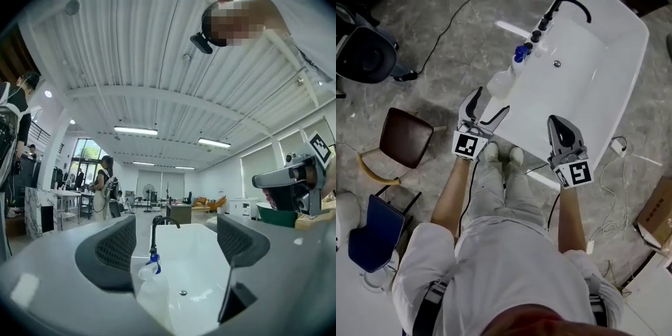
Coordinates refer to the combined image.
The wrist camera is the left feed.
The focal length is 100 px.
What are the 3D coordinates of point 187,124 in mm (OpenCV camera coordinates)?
(545, -1274, 2689)

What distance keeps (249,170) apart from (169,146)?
3542mm

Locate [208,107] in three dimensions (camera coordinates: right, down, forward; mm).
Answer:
(833, -1287, 1798)

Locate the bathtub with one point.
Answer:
(198, 263)

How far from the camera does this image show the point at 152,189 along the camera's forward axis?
17.977 feet

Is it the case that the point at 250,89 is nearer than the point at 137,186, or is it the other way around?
the point at 250,89

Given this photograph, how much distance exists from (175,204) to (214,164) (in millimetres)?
4195

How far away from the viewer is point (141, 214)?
4205 millimetres

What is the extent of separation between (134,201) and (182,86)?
245.09 inches

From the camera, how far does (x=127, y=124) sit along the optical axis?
2.796 metres

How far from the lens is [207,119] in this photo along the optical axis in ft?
7.739

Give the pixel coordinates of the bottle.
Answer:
(152, 289)

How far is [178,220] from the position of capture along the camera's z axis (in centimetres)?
198.4

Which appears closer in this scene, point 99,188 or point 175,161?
point 99,188

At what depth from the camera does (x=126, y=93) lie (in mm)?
1573

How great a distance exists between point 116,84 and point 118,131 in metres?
1.863

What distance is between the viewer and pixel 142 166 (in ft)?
19.827

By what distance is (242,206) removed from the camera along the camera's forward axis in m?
2.784

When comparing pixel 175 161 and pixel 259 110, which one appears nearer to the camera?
pixel 259 110
